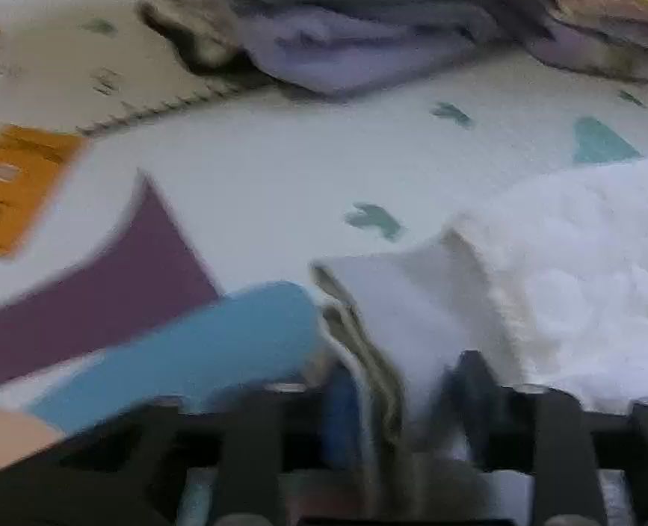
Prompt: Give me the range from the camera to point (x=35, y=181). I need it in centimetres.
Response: It's about 24.0 centimetres away.

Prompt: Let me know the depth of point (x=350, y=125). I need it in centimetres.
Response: 30.2 centimetres.

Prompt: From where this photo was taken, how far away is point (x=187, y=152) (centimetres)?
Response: It's about 26.8 centimetres away.

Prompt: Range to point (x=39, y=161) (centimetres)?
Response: I'd say 24.9 centimetres.

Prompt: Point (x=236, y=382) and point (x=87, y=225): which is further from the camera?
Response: Point (x=87, y=225), it's more distant.

